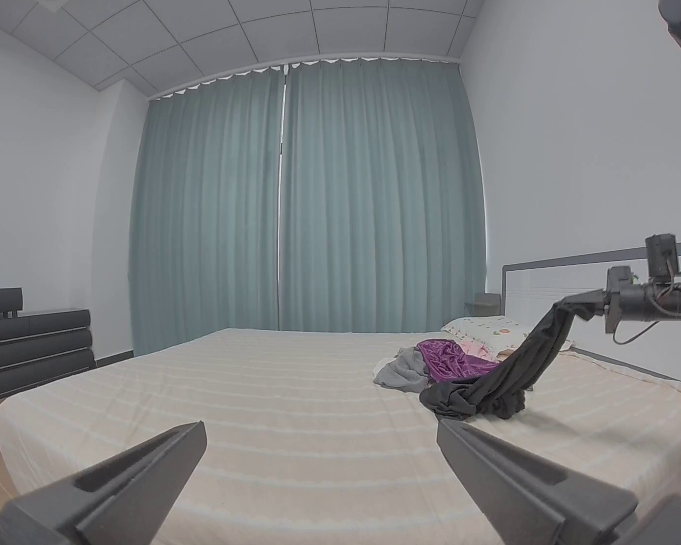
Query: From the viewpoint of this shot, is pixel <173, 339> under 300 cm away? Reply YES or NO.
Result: YES
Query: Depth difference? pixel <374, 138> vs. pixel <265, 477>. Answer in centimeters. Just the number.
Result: 173
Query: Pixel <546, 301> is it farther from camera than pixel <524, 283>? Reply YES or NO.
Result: NO
